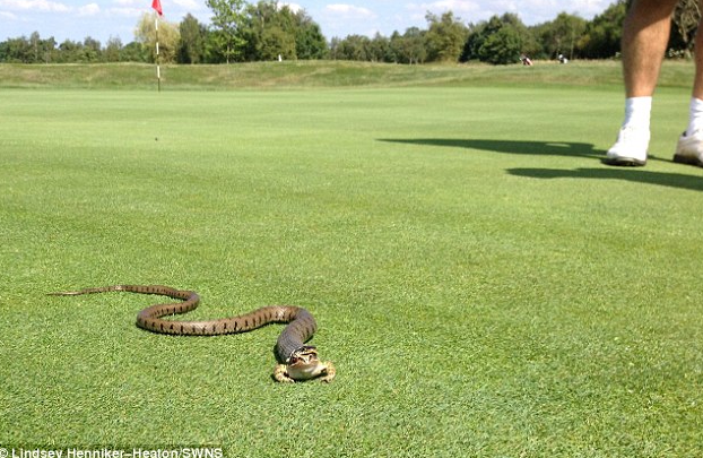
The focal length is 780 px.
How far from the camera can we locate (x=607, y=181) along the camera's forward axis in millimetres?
6394

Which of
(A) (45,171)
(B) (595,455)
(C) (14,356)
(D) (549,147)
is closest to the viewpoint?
(B) (595,455)

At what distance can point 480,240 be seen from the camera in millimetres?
4189

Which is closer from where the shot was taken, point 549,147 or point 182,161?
point 182,161

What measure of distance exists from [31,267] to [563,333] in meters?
2.33

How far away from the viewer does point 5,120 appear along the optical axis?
43.5 ft

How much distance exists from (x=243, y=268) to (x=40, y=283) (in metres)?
0.87

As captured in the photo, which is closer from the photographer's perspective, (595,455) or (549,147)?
(595,455)

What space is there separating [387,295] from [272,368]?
906mm

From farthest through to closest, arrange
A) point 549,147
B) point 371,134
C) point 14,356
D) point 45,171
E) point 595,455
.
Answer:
point 371,134 → point 549,147 → point 45,171 → point 14,356 → point 595,455

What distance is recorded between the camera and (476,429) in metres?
2.01

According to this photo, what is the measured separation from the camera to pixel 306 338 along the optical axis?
261 centimetres

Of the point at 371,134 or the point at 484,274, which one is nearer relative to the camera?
the point at 484,274

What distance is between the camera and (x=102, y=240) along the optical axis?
4057mm

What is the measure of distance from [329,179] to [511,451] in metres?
4.50

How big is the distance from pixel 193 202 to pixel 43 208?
0.93m

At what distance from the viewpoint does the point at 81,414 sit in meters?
2.05

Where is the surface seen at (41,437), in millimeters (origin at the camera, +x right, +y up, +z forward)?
(-762, -510, 1915)

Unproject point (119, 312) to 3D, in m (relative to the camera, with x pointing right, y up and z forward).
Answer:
(-0.87, -0.31, 2.91)

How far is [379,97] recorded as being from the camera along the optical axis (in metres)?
25.3

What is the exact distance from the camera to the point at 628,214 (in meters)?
4.95

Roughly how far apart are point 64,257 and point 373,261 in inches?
57.8

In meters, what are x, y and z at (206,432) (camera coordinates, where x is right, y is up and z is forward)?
(-0.36, -0.51, 1.96)
